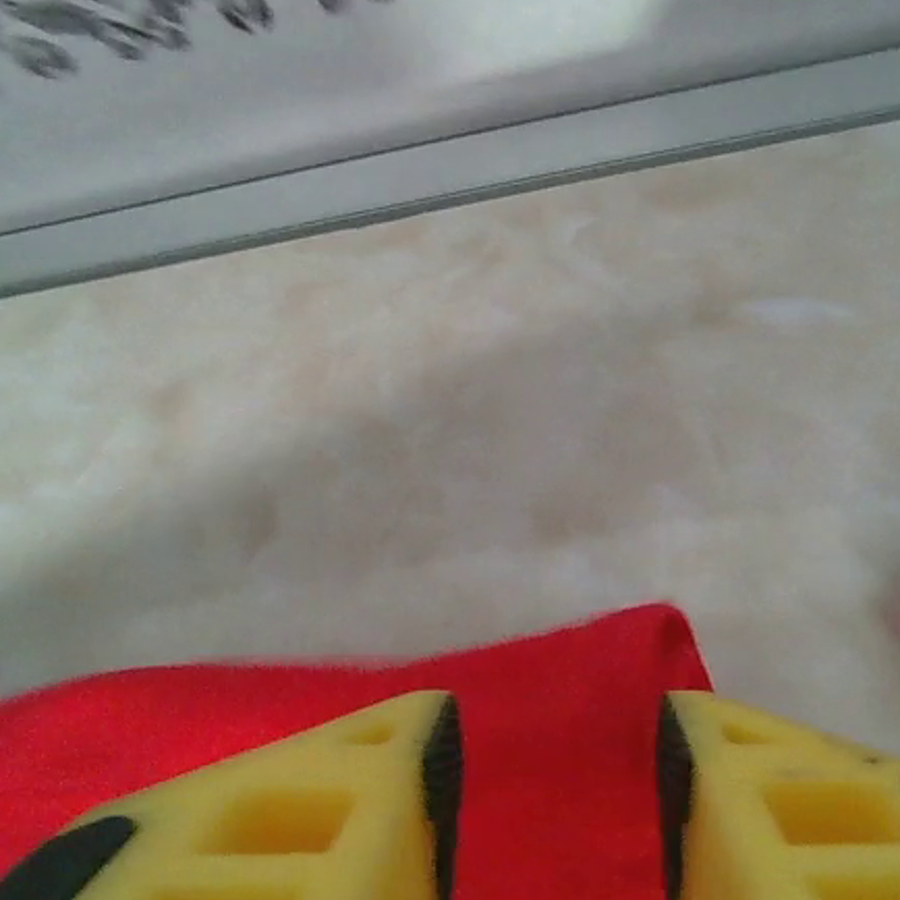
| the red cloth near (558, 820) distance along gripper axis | 1.7 in |
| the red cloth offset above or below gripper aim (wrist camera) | Down: 2.7 in |
